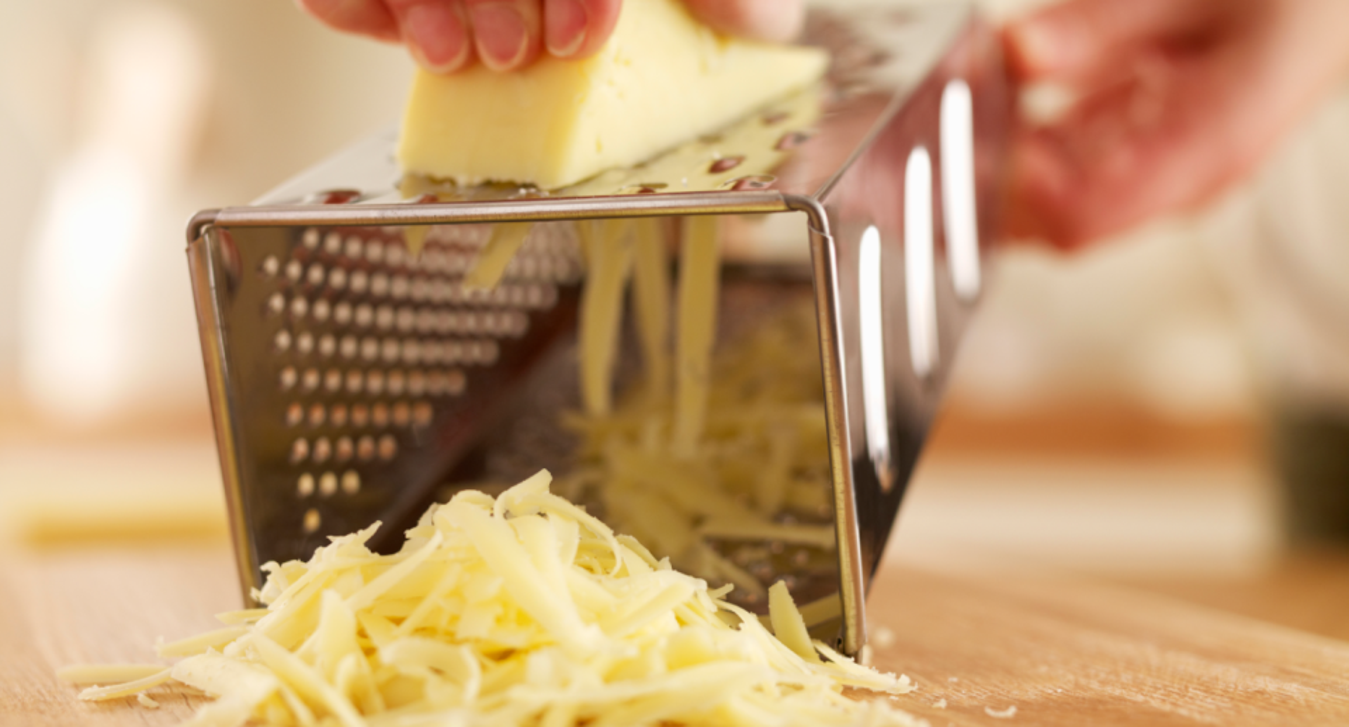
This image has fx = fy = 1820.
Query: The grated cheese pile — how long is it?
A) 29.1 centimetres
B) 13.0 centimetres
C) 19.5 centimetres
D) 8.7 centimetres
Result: B
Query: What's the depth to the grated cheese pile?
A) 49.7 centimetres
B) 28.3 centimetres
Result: B
